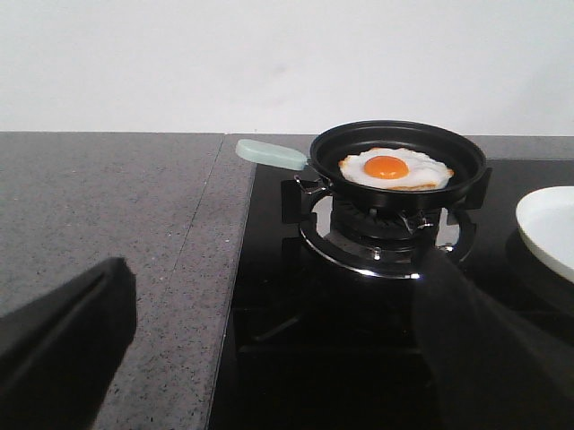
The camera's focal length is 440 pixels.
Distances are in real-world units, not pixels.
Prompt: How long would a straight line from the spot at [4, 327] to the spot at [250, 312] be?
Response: The distance is about 29.8 centimetres.

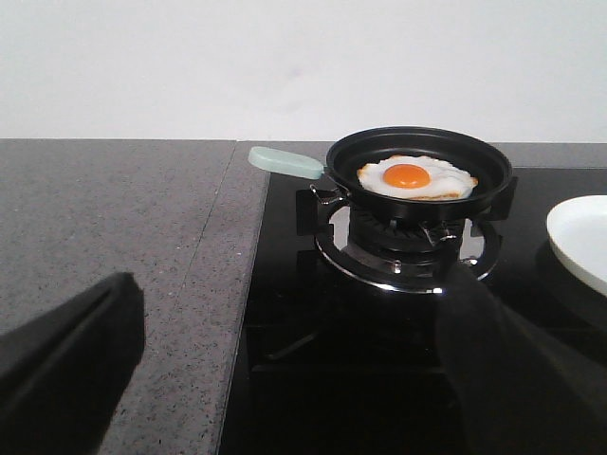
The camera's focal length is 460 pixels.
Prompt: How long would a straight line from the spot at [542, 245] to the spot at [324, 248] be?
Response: The distance is about 22.0 centimetres.

